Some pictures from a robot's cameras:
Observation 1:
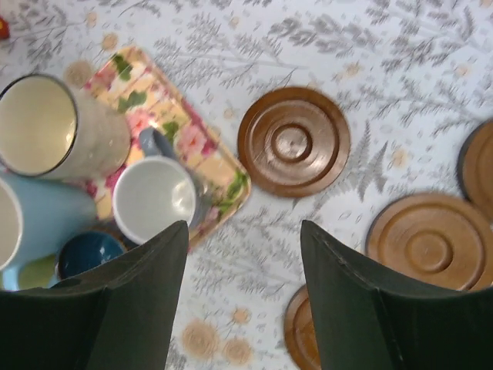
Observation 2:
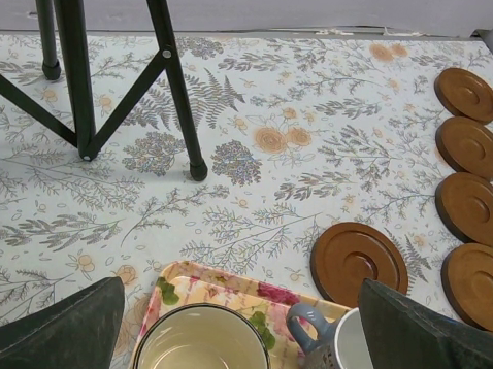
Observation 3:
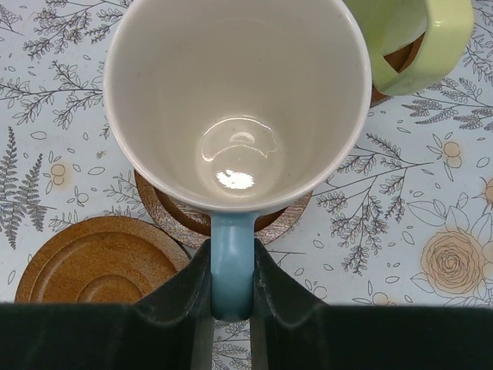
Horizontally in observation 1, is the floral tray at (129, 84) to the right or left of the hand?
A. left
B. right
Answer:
A.
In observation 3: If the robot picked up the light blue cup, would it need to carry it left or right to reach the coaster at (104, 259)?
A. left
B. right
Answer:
A.
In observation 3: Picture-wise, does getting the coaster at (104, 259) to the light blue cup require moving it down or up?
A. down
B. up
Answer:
B.
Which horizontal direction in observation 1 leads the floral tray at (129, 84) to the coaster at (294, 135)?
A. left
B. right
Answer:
B.
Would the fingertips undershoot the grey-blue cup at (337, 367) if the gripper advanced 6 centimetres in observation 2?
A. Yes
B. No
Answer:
B.
